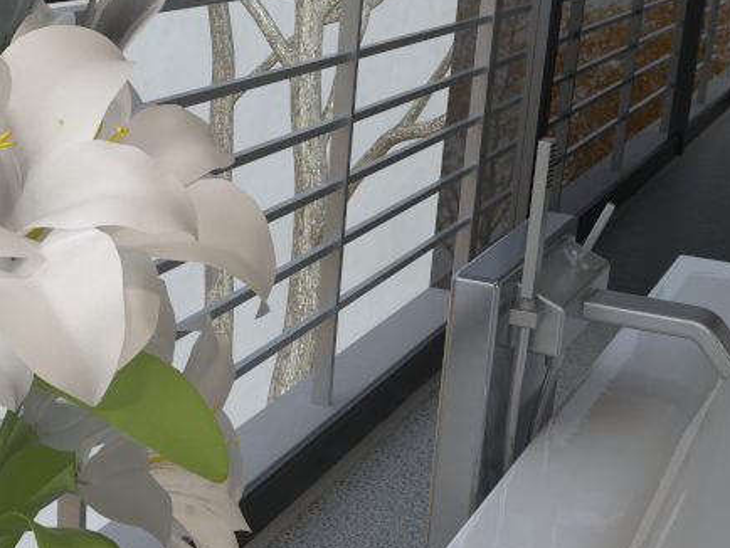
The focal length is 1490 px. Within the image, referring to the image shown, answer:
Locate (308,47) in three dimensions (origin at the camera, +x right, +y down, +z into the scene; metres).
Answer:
(-0.43, -1.72, 11.47)

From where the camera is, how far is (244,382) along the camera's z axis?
329 cm

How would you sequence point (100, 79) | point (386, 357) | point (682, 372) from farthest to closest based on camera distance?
point (386, 357)
point (682, 372)
point (100, 79)

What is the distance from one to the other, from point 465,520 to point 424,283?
2.67 metres

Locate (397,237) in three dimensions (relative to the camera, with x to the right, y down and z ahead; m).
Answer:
(0.09, -0.10, 4.15)

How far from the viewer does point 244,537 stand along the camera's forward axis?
2.61 metres

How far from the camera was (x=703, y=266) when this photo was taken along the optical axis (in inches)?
108

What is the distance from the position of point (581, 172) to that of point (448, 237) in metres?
2.08

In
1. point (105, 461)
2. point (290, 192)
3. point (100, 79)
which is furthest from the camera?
point (290, 192)

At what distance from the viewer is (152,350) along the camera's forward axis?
86cm

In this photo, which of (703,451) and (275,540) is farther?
(275,540)

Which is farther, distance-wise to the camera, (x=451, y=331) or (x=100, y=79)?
(x=451, y=331)

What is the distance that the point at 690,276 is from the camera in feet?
8.78

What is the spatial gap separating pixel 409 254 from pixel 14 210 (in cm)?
488

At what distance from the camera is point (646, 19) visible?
12.8 feet

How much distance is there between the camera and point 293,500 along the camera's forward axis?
9.21ft

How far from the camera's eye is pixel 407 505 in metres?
2.84

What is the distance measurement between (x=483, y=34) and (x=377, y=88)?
2.51m

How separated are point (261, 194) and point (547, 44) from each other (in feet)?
3.51

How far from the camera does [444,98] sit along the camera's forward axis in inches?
174

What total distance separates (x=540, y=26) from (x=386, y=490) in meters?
1.55

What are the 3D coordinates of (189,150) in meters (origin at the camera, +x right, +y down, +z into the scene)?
(-0.10, -0.07, 0.81)

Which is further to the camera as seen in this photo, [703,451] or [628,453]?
[703,451]
